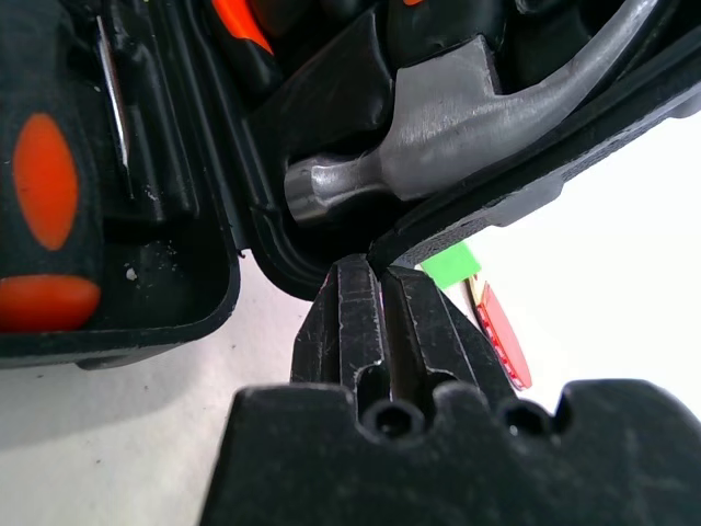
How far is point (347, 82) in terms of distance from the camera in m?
0.136

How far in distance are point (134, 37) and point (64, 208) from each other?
0.307 ft

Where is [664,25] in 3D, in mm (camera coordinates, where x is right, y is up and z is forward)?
(66, 49, 89)

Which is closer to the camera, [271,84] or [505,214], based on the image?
[505,214]

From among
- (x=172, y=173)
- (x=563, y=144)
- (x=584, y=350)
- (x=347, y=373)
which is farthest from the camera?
(x=584, y=350)

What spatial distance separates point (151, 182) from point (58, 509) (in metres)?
0.100

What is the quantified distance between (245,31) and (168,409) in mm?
130

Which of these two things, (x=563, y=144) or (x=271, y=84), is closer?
(x=563, y=144)

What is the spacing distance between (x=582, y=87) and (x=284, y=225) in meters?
0.098

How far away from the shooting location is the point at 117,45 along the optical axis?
0.528 feet

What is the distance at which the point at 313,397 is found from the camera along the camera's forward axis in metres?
0.061

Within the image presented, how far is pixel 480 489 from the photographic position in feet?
0.158

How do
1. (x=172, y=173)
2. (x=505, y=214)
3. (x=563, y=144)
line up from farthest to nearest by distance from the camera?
1. (x=172, y=173)
2. (x=505, y=214)
3. (x=563, y=144)

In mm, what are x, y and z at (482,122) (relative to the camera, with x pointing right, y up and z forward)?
(33, 34, 106)

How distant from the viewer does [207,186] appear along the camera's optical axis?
151mm

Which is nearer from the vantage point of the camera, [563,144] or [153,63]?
[563,144]

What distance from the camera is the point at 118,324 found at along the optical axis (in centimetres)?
12.5

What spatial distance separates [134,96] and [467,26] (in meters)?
0.120

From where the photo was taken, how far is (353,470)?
51 mm

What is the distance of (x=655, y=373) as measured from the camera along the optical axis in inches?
22.17

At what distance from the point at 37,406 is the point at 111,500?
0.029 m

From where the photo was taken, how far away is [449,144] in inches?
4.36

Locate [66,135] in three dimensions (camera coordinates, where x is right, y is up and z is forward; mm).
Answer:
(-75, 34, 115)
